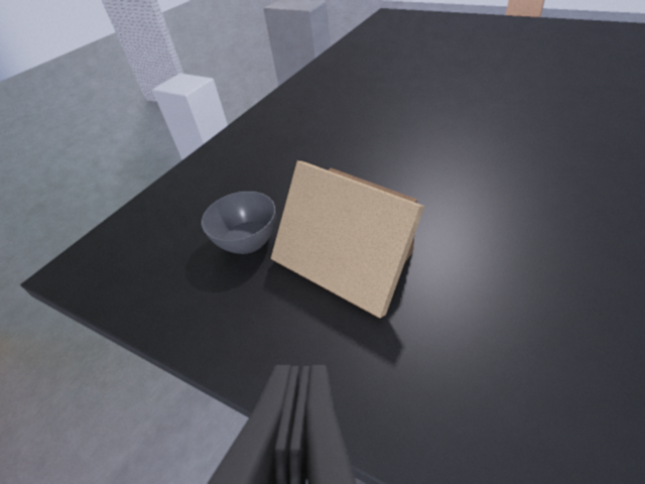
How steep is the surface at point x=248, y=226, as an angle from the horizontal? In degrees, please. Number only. 2
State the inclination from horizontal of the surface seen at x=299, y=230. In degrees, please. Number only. 53
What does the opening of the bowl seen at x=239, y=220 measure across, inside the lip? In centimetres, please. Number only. 9
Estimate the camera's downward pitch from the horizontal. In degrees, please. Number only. 45
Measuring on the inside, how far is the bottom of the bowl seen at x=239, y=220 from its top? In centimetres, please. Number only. 4
